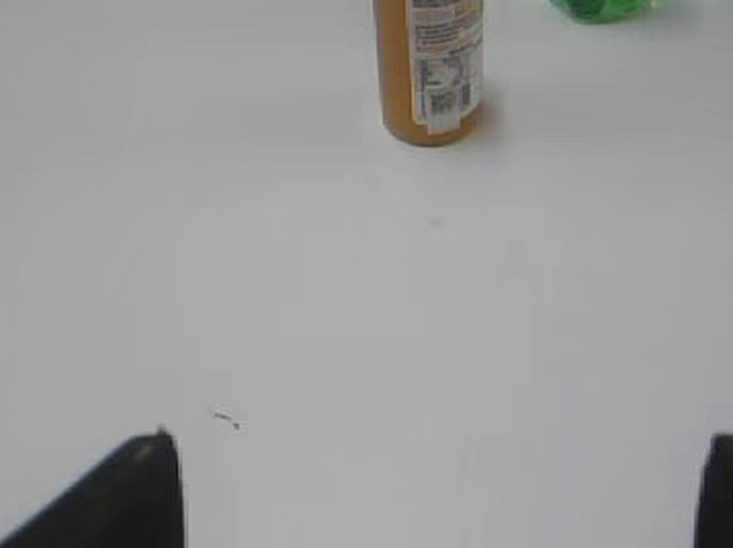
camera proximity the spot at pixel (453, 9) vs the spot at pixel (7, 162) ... The spot at pixel (453, 9)
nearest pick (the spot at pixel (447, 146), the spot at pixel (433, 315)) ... The spot at pixel (433, 315)
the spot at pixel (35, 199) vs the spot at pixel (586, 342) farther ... The spot at pixel (35, 199)
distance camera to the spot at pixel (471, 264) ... 45.2 centimetres
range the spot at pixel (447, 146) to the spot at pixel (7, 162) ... 21.8 centimetres
